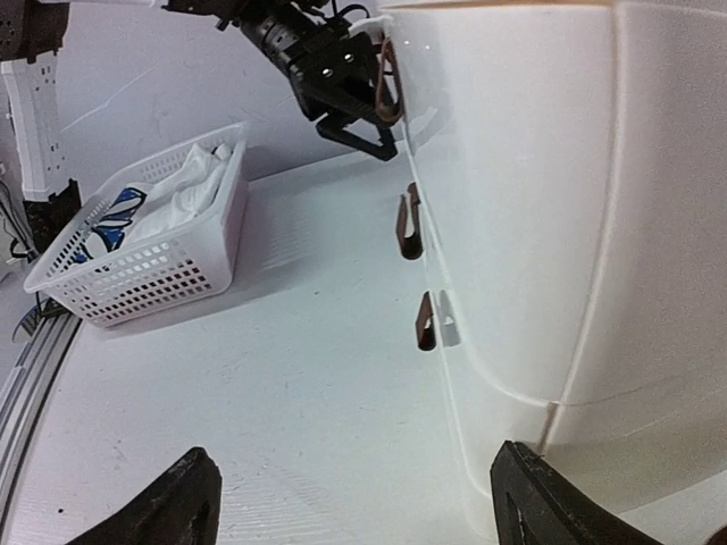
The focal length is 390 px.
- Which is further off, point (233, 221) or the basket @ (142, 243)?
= point (233, 221)
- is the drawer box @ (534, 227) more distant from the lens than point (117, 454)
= No
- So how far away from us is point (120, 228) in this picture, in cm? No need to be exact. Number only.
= 47
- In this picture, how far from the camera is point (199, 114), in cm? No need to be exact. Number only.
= 57
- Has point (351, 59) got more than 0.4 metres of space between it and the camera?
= No
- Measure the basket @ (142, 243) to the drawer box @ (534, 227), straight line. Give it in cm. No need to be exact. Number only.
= 35
